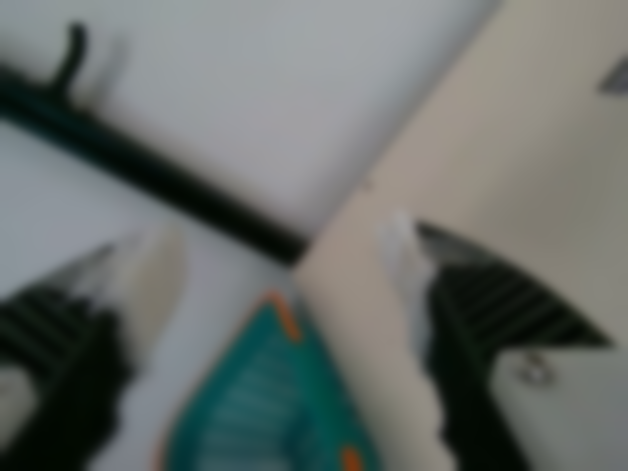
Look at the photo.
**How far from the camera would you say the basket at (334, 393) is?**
36.5 centimetres.

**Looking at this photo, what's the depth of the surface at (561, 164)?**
Estimated at 33.8 centimetres.

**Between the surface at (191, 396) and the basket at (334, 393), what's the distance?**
approx 26.6 centimetres

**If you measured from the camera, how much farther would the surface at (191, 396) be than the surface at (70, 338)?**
By about 45.0 centimetres.

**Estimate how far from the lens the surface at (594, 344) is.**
About 7.6 centimetres from the camera.

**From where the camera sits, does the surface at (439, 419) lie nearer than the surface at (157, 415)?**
Yes.

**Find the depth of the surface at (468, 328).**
Estimated at 8.2 centimetres.

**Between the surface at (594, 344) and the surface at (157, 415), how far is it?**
That's roughly 78.1 centimetres.

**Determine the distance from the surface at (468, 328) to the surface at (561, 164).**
Best guess: 32.7 centimetres.

